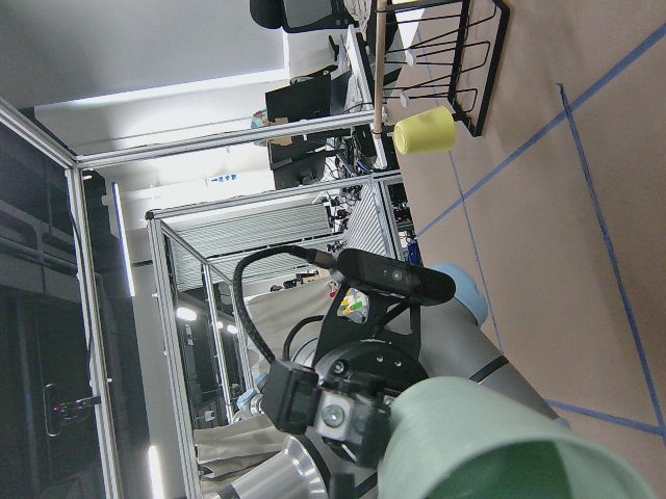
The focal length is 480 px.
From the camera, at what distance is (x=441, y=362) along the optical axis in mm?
393

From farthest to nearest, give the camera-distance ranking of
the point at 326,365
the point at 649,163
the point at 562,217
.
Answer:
the point at 562,217 → the point at 649,163 → the point at 326,365

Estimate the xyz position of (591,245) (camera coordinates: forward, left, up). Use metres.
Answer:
(0.618, -0.331, 0.003)

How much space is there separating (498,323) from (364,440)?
2.694 ft

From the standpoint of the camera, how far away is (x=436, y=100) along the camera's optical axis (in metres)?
1.035

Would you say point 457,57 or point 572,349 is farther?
point 457,57

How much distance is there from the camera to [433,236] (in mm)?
1253

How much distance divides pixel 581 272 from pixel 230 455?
1.533 m

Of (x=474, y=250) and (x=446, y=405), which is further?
(x=474, y=250)

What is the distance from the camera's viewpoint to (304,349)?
377 mm

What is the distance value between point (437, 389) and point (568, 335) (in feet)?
1.930

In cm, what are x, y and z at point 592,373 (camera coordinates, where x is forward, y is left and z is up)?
(67.1, -36.1, -17.6)

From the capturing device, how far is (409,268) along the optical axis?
355 mm

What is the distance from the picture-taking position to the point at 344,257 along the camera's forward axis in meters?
0.343

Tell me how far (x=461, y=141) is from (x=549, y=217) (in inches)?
12.29

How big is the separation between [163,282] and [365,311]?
1.771m

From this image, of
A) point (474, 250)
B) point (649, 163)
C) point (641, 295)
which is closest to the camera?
point (649, 163)

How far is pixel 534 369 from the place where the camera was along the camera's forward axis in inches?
33.11

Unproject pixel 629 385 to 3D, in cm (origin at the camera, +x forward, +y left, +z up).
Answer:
(59.8, -36.8, -17.1)

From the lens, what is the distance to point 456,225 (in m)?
1.070

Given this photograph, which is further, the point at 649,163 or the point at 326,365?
the point at 649,163

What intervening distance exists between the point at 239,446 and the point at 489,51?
1.599 m

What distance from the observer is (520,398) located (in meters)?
0.372
